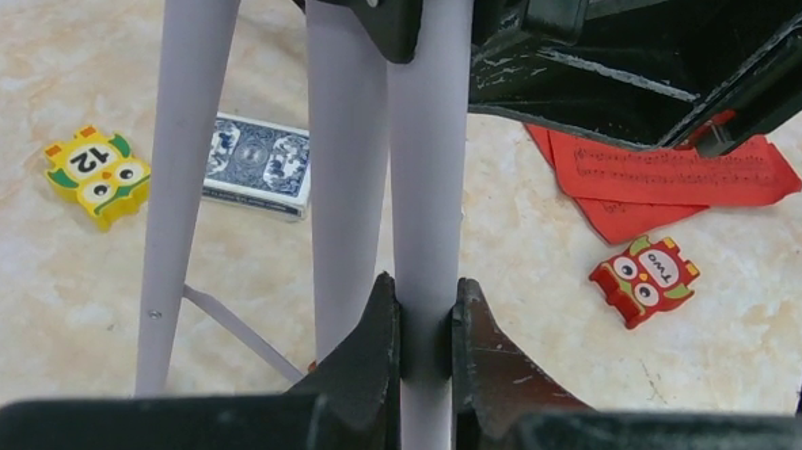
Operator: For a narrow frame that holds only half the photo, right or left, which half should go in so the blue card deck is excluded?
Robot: right
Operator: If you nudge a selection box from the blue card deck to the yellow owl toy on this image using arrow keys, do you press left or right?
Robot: left
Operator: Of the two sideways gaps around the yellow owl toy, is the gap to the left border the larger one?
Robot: no
